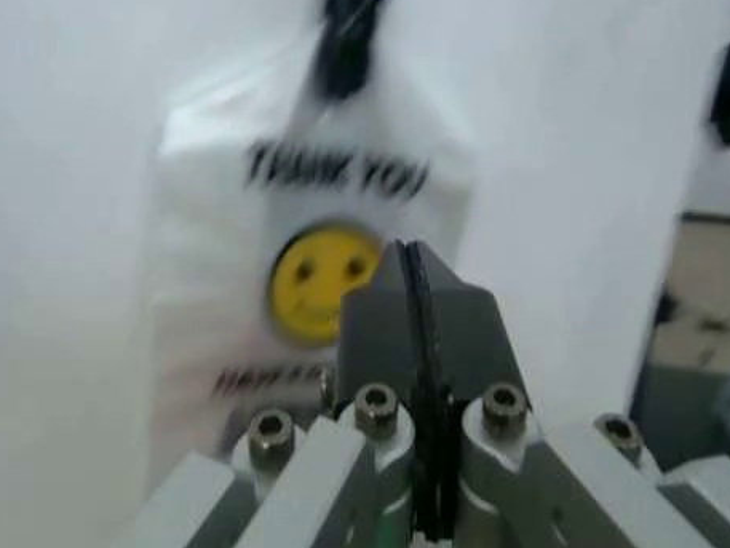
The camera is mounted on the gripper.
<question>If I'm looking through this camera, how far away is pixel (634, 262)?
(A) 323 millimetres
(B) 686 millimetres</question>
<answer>B</answer>
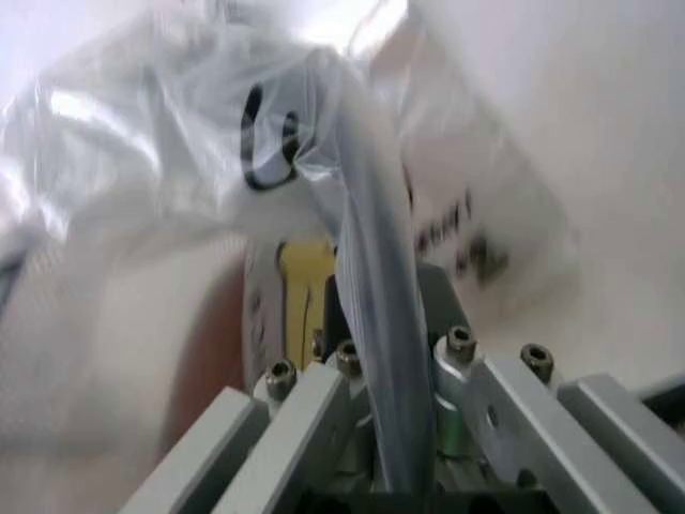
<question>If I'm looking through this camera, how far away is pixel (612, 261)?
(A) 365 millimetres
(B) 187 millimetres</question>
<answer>A</answer>
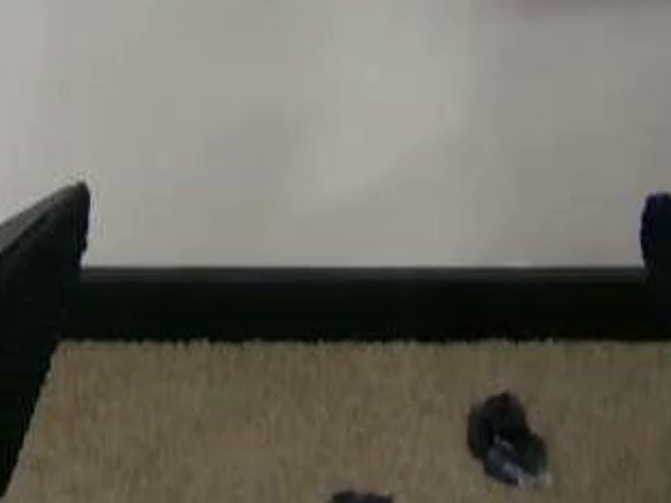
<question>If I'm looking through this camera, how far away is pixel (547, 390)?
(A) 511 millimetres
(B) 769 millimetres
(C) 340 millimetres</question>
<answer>A</answer>
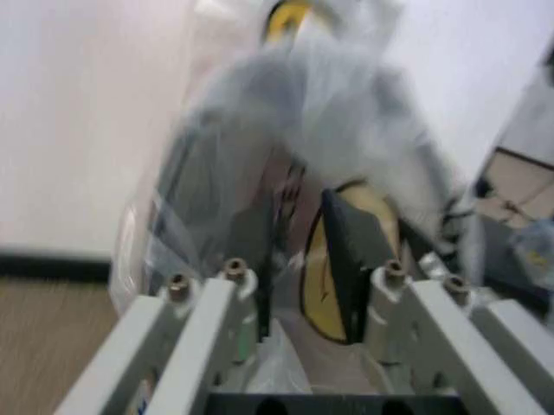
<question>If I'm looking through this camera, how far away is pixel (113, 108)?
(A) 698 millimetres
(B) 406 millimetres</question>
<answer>B</answer>
